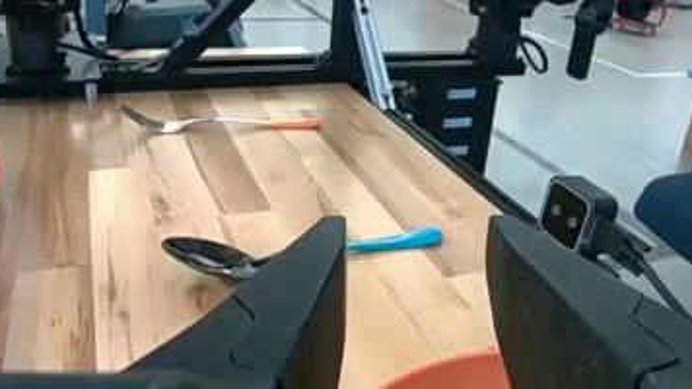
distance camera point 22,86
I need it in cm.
Depth: 68.1 cm.
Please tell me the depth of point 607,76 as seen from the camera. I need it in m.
The camera is 3.607 m from point 607,76.
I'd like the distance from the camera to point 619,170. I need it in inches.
That's 95.7 in.
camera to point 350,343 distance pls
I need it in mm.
It's 379 mm away.
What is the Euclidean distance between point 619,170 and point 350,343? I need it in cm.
Roughly 232.2 cm in a straight line.
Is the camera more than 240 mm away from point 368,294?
yes
